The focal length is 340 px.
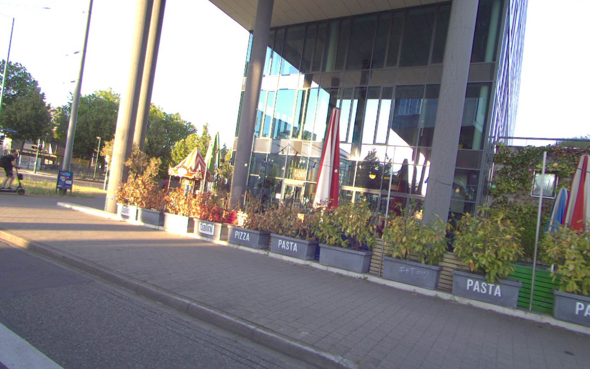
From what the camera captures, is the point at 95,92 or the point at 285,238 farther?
the point at 95,92

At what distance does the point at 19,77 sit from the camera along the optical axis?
191 feet

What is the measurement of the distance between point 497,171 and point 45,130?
59.4m

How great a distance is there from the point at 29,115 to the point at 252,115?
52.4m

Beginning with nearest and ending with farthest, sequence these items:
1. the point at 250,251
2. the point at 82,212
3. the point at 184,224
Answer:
the point at 250,251, the point at 184,224, the point at 82,212

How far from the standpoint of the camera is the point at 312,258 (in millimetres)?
7549

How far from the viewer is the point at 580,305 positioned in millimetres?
4761

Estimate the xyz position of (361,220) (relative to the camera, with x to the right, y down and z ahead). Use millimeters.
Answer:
(1394, 732, 7044)

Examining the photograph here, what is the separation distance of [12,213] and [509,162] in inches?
796

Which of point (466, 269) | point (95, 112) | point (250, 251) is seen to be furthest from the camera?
point (95, 112)

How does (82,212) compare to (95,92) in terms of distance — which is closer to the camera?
(82,212)

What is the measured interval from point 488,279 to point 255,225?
4.94 meters

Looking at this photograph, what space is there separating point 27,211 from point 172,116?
72038 mm

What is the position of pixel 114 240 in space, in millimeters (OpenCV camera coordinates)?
(-3883, 1159, 7546)

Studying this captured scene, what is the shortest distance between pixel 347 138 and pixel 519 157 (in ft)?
29.0

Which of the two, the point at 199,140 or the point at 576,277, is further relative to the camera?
the point at 199,140

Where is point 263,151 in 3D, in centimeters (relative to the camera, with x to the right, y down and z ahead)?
(-176, -178, 1955)

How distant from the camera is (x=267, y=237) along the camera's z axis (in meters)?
8.26

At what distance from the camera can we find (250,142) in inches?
514

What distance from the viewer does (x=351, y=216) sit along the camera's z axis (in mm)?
7134

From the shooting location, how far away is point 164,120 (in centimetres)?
7548

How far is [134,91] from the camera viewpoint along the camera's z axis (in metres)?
12.9

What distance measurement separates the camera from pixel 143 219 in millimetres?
10401
